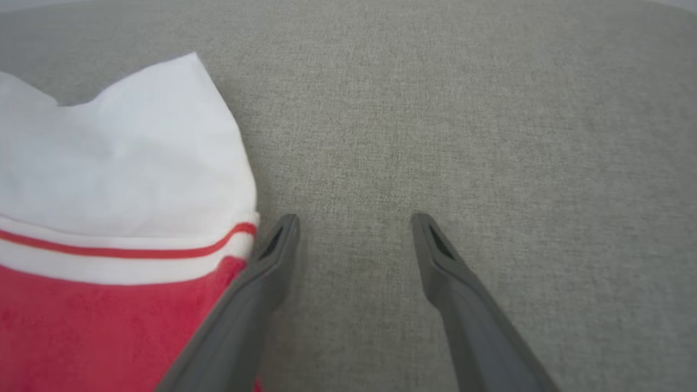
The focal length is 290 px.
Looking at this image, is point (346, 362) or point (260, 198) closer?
point (346, 362)

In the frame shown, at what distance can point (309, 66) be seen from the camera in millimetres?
152

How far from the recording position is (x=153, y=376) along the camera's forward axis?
8.7cm

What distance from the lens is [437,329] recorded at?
0.095m

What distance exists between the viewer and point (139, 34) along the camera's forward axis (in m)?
0.169

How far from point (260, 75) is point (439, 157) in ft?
0.328

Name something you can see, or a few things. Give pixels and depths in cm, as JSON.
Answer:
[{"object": "white sleeve", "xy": [119, 159], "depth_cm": 11.6}]

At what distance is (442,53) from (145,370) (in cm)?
18.9

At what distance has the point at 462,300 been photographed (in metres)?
0.072

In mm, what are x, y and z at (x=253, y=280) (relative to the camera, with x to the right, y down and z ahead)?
(-24, 22, 74)

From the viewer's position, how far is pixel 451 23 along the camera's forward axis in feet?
0.551

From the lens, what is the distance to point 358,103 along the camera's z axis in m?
0.139

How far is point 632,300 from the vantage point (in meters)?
0.097

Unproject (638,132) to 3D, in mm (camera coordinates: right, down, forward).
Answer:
(133, -29, 128)

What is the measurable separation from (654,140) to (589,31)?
79 millimetres

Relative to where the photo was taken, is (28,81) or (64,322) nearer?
(64,322)

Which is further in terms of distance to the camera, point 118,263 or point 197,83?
point 197,83

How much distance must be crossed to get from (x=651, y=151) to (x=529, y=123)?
0.054 meters
